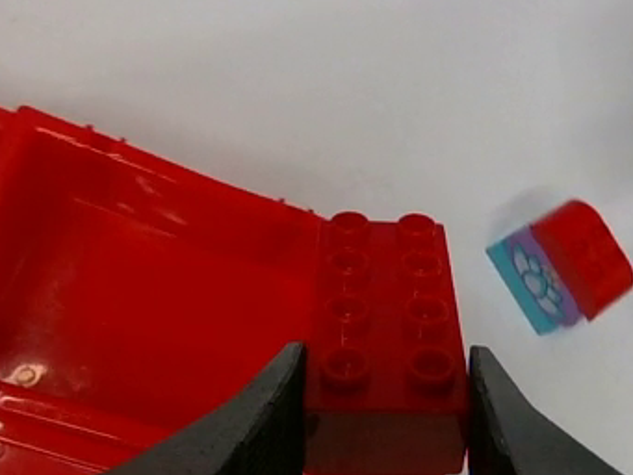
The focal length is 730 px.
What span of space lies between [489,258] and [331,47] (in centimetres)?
16.3

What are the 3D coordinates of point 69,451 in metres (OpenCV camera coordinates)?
(-0.095, 0.084, 0.295)

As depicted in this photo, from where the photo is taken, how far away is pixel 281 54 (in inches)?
17.64

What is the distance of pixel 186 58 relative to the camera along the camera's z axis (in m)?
0.434

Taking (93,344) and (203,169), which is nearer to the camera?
(93,344)

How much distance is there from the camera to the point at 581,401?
1.421ft

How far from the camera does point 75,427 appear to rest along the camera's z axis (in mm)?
297

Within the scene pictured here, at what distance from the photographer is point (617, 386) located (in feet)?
1.447

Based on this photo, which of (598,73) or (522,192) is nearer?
(522,192)

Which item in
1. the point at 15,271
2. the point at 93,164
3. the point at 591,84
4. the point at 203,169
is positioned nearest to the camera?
the point at 93,164

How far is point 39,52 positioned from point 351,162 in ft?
0.586

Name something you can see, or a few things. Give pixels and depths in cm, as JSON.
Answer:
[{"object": "red brick", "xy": [385, 349], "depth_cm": 13.8}]

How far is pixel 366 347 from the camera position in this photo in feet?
0.452

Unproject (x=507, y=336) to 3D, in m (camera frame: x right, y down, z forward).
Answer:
(0.118, 0.061, 0.434)

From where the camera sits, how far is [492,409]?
10.3 cm

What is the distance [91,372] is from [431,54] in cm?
28.0

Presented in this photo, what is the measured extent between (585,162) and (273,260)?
0.759 ft

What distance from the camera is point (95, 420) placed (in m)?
0.300
